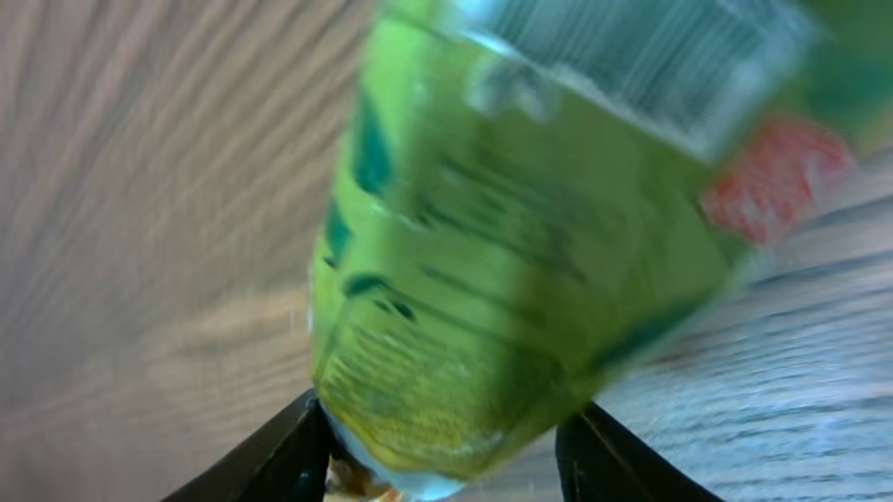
The green packet at (583, 243) is located 4.8 cm from the end effector's fingertips.
